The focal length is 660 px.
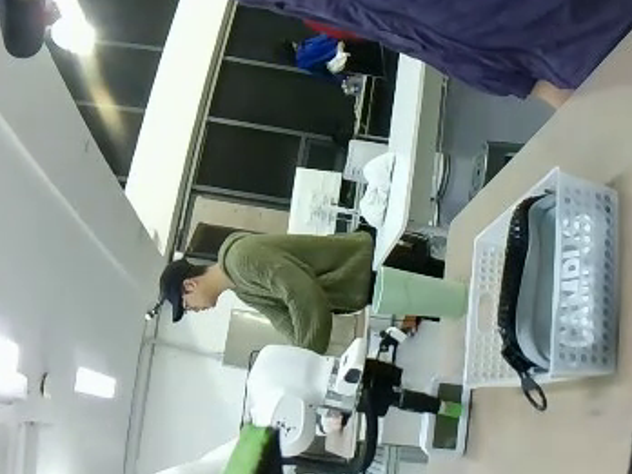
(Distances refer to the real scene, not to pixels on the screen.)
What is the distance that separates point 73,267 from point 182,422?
6.848 feet

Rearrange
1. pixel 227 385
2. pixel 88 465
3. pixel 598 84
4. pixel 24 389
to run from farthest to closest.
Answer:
pixel 227 385 → pixel 88 465 → pixel 24 389 → pixel 598 84

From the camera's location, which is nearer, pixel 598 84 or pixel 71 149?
pixel 598 84

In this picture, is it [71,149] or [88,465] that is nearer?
[71,149]

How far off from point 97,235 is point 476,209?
3.388 metres

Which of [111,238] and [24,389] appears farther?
[111,238]

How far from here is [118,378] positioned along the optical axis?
4.764 metres

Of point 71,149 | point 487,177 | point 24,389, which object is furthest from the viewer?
point 71,149

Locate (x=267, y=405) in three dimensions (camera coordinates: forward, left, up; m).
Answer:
(1.003, 0.079, -0.262)

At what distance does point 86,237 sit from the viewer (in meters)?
3.919

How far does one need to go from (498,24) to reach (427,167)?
141.6 cm

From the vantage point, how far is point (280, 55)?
5.803 metres

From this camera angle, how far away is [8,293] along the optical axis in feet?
9.735

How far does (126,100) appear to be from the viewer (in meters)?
5.428

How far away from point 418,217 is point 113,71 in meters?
4.133

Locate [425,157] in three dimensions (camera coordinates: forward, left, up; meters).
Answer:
(2.141, -0.360, 0.265)

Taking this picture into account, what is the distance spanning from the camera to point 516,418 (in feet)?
2.689

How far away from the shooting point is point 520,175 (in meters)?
0.953

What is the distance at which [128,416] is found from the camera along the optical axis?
16.501ft

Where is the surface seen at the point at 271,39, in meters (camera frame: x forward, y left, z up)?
(5.792, 0.435, 1.787)

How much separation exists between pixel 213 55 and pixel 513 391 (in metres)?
5.439

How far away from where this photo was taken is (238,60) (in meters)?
5.810

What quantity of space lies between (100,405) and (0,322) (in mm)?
1677
